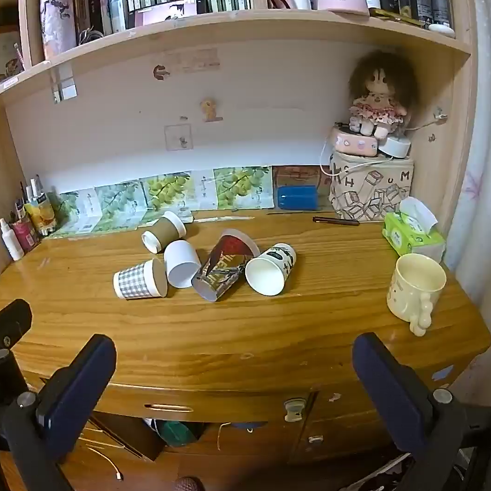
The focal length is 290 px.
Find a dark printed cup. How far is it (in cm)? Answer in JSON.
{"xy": [224, 270], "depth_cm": 47.7}
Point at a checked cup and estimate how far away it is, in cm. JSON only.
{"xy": [141, 279], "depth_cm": 47.7}
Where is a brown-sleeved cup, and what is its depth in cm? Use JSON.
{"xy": [164, 231], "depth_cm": 61.7}
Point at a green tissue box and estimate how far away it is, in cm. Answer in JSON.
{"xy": [412, 232], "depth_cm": 49.5}
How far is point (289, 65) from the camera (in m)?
0.575
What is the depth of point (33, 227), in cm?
72.1
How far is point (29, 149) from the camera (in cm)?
68.5
